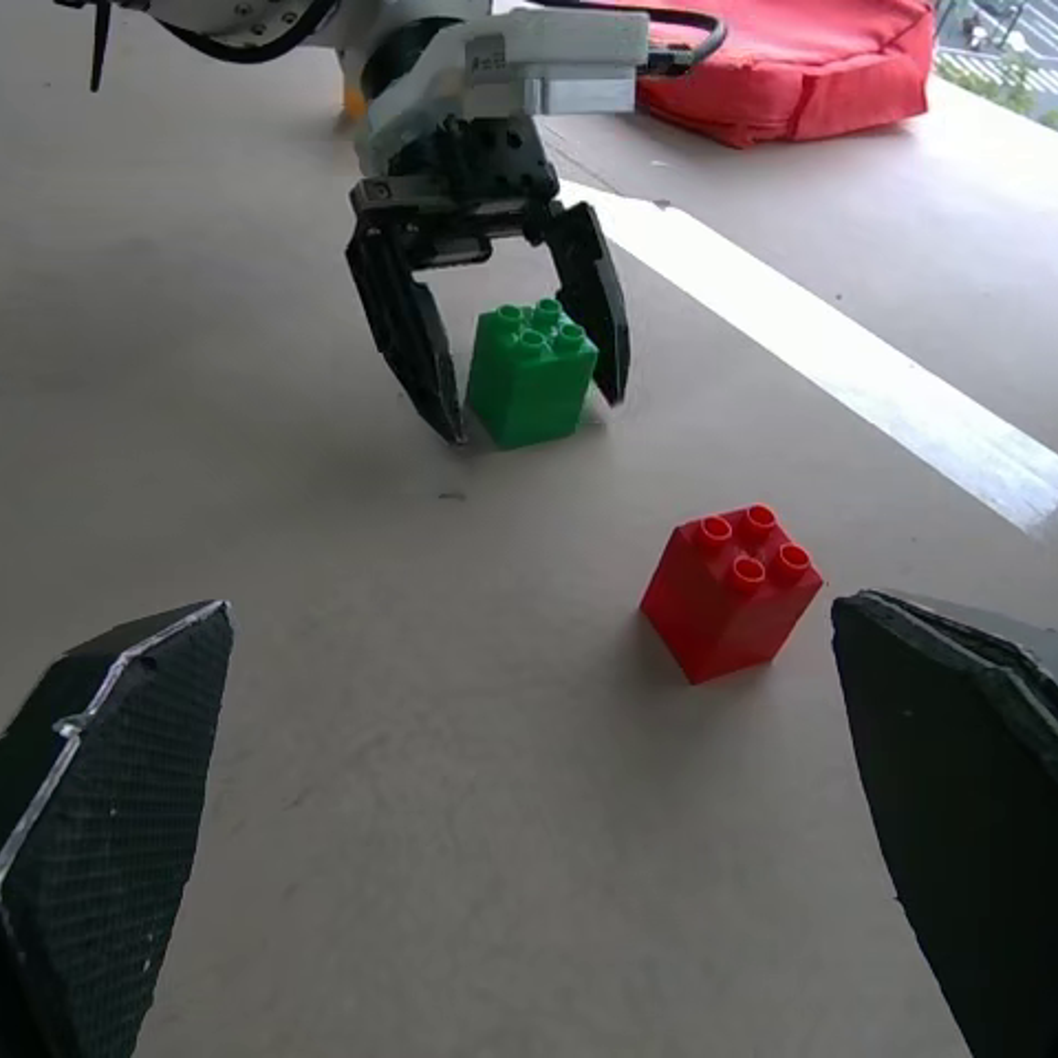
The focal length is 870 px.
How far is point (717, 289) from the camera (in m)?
0.399
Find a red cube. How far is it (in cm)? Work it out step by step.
Pixel: (730, 589)
Edges: (662, 636), (794, 545)
Apparent span = sqrt((794 - 662)**2 + (636 - 545)**2) = 160 px
Actual span ~ 4.5 cm
Depth = focal length * actual span / apparent span = 870 * 4.5 / 160 = 24.5 cm
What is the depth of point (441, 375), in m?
0.286
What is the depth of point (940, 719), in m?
0.076
